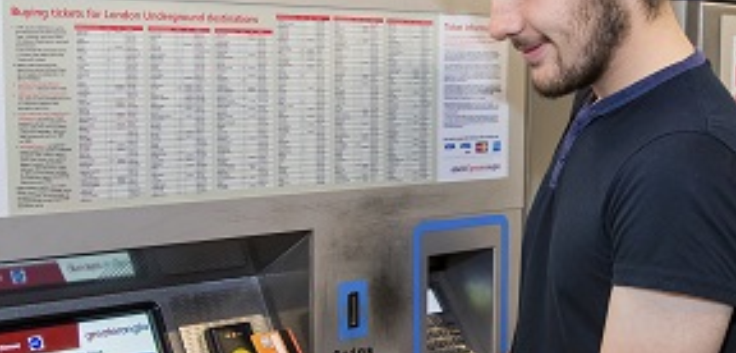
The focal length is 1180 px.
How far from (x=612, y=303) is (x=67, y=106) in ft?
2.30

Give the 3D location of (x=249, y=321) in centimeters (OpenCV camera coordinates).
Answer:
(-17, 21, 178)

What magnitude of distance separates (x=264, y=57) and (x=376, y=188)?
0.27 m

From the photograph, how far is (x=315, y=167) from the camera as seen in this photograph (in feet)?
5.52

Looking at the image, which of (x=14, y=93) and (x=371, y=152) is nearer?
(x=14, y=93)

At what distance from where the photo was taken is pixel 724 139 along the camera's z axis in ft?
4.24

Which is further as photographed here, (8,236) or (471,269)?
(471,269)

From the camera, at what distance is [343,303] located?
172cm

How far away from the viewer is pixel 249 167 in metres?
1.63

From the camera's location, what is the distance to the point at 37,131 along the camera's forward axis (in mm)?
1469

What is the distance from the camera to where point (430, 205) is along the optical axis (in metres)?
1.80

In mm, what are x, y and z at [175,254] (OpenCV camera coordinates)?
(-271, 111, 1722)

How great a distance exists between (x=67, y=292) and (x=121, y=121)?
0.28 meters

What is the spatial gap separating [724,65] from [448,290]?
741 millimetres

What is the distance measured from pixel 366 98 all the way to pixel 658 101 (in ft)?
1.66

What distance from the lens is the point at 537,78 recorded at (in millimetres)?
1450

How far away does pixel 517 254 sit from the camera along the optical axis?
75.5 inches

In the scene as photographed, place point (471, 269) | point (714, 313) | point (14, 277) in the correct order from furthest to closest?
point (471, 269)
point (14, 277)
point (714, 313)

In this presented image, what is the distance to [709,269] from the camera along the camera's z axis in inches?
48.4

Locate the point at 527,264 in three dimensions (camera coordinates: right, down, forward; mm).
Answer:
(205, 113, 1500)

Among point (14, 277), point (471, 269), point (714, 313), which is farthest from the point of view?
point (471, 269)

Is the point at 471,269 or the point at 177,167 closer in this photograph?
the point at 177,167

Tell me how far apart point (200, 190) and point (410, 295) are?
15.2 inches
